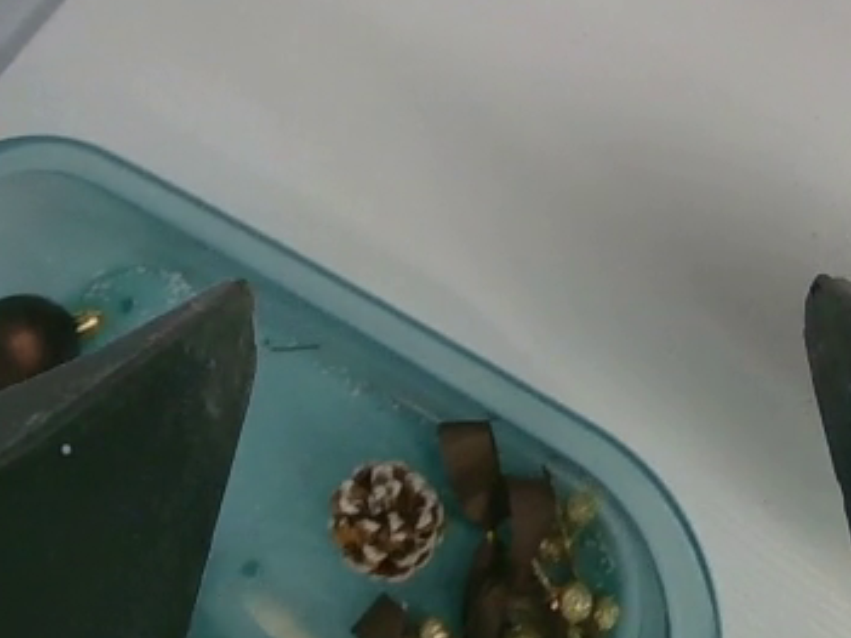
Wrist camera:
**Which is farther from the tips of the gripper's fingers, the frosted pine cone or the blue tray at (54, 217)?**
the blue tray

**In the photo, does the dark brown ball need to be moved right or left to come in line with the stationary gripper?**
right

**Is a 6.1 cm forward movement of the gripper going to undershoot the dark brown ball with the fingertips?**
yes

